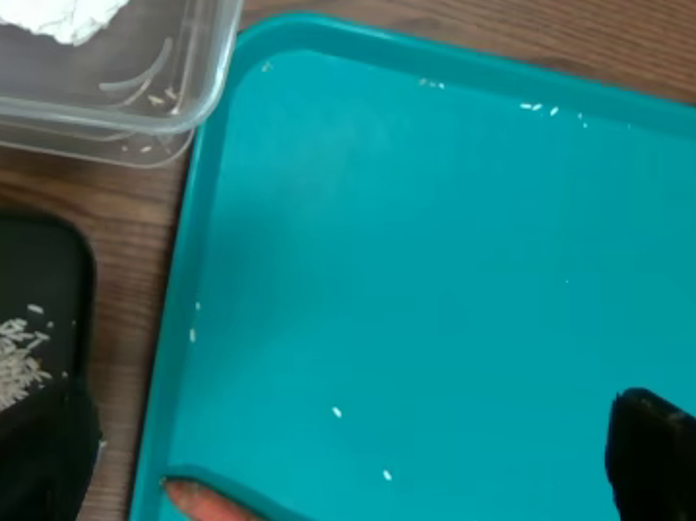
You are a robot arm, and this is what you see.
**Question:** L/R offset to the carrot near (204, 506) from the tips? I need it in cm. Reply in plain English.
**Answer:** To be in line with the carrot near (204, 506), the fingertips should slide 7.0cm left.

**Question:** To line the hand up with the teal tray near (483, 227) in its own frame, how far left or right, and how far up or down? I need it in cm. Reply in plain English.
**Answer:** To line the gripper up with the teal tray near (483, 227) in its own frame, it should move 6.8cm right and 9.4cm down.

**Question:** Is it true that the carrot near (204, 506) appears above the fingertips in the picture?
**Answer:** No.

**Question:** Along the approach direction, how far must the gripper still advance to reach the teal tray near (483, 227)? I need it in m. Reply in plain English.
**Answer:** The axial distance from the jaws to the teal tray near (483, 227) is 0.223m.

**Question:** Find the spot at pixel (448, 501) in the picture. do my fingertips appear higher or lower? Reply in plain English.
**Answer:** The fingertips are higher in the picture.

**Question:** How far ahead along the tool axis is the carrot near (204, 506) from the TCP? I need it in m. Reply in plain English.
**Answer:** The approach-axis offset between the TCP and the carrot near (204, 506) is 0.125m.

